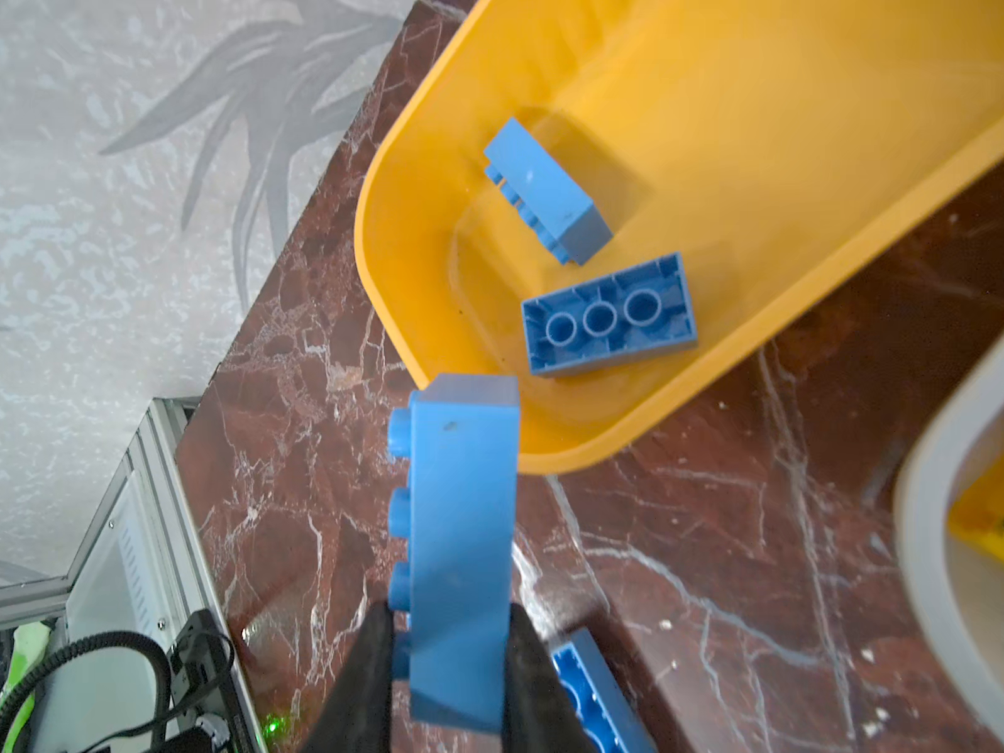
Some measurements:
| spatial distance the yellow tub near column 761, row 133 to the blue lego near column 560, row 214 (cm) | 8.0 |
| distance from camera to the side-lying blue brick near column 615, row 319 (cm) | 16.7 |
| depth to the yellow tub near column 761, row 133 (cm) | 16.5 |
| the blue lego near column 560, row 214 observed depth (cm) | 17.6 |
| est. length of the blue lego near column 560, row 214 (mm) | 69 |
